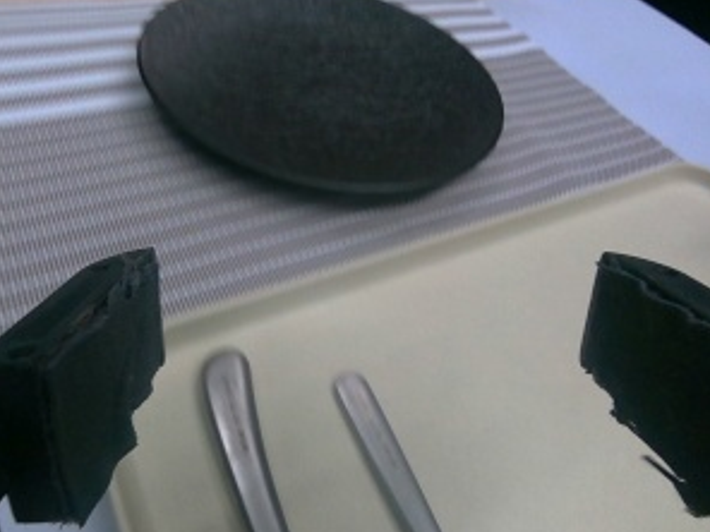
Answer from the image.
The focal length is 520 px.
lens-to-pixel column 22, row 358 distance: 0.06 m
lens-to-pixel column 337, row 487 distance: 0.17 m
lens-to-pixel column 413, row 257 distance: 0.24 m
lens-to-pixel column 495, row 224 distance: 0.26 m
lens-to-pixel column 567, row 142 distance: 0.35 m
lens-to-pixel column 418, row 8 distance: 0.43 m
